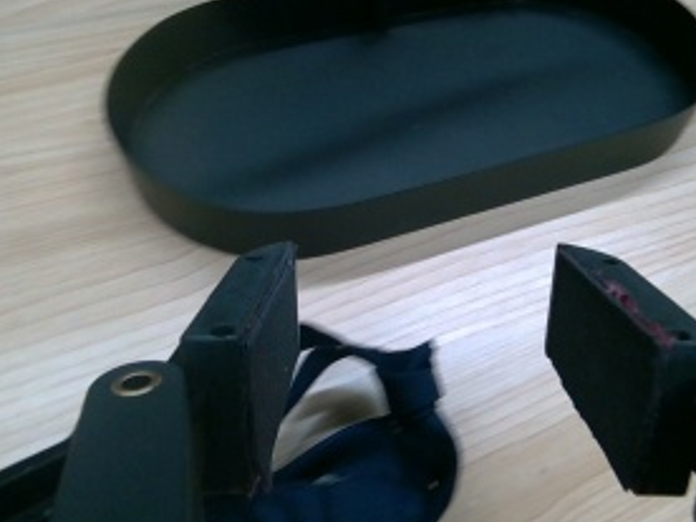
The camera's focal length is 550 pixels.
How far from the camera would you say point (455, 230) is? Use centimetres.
Somewhere near 23.1 cm.
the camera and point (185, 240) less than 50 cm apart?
yes
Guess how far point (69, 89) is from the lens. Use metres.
0.285 m or so.
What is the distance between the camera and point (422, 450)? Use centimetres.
Estimated at 16.5 cm.
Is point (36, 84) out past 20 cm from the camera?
yes
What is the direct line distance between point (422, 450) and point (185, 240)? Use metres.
Around 0.127 m, point to point.
